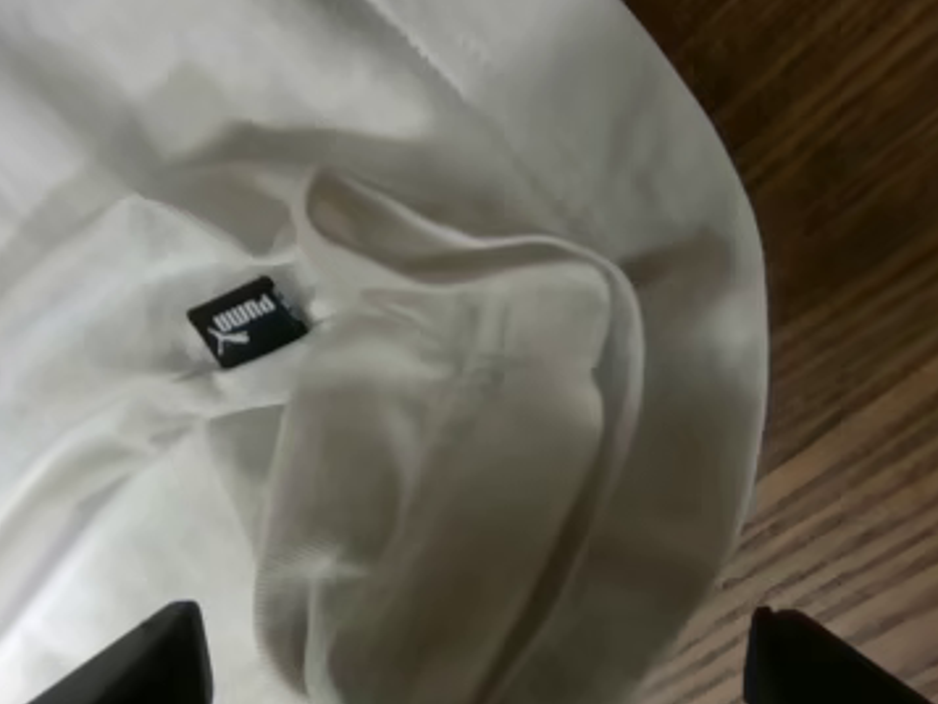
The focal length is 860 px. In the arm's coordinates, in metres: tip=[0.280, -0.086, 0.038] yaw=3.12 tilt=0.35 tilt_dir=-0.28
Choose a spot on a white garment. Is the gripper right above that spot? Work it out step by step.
White garment: at (69, 90)
Spot straight below the gripper: (592, 465)
Gap right in the image ≈ -0.102 m
Gap up in the image ≈ 0.054 m
Image right, in the arm's axes = (cos(yaw), sin(yaw)) = (cos(3.12), sin(3.12)) = (-1.000, 0.022)
Image up, in the arm's axes = (-sin(yaw), cos(yaw)) = (-0.022, -1.000)
Move = gap right × image right + gap up × image up = -0.102 × (-1.000, 0.022) + 0.054 × (-0.022, -1.000) = (0.101, -0.056) m
New position = tip + move = (0.280, -0.086) + (0.101, -0.056) = (0.381, -0.142) m
Distance to move = √(0.101² + (-0.056)²) = 0.115 m
Lined up (within 0.02 m)? 0.115 ≥ 0.02, so no
